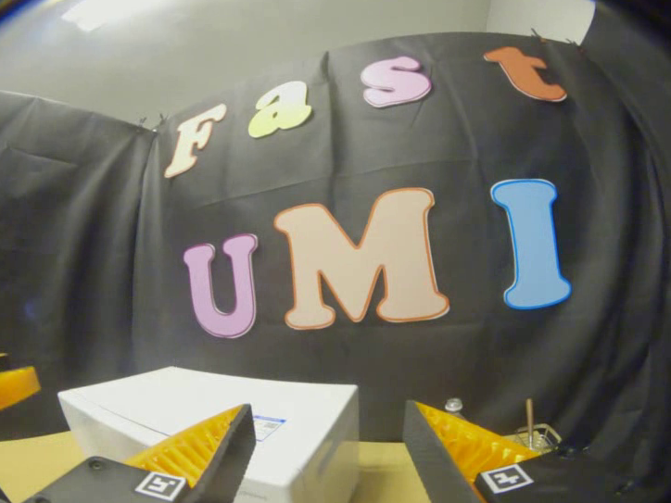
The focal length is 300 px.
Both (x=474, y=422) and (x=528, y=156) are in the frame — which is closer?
(x=474, y=422)

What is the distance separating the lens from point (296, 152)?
0.743 metres

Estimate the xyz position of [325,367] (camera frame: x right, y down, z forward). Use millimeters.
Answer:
(-20, 291, 614)

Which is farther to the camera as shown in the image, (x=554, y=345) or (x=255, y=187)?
(x=255, y=187)

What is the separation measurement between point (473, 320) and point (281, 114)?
807 millimetres

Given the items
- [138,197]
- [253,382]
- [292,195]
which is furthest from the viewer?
[138,197]

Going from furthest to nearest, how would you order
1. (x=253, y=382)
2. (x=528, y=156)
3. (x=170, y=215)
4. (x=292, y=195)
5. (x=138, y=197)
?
(x=138, y=197) > (x=170, y=215) > (x=292, y=195) > (x=528, y=156) > (x=253, y=382)

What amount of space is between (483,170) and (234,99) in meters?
0.884

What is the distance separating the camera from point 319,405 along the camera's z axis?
0.341 meters

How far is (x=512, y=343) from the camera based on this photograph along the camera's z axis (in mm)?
492

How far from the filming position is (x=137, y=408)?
286 mm

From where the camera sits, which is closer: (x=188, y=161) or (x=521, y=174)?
(x=521, y=174)

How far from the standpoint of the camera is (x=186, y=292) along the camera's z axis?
816mm

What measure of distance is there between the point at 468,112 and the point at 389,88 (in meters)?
0.227

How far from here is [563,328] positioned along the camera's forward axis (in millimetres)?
454

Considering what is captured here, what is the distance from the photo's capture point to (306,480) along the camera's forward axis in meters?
0.187

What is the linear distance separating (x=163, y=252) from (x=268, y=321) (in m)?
0.510

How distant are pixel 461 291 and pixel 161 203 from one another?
101.5 centimetres

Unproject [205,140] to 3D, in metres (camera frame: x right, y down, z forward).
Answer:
(-0.454, -0.464, 0.919)

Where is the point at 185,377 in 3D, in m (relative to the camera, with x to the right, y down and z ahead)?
(-0.283, 0.262, 0.458)

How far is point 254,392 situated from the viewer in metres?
0.398

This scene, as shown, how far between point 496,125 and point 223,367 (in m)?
0.999

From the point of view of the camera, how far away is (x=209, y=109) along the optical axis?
3.142 feet
